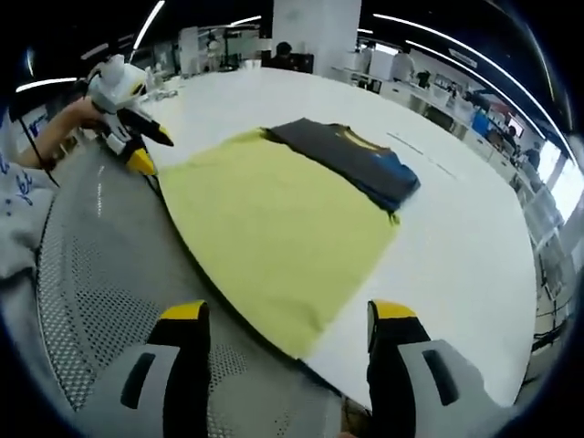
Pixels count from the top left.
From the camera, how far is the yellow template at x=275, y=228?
0.243 m
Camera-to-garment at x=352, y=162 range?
0.344 m
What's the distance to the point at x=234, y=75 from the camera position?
1.022 m
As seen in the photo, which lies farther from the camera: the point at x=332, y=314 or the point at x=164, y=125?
the point at x=164, y=125
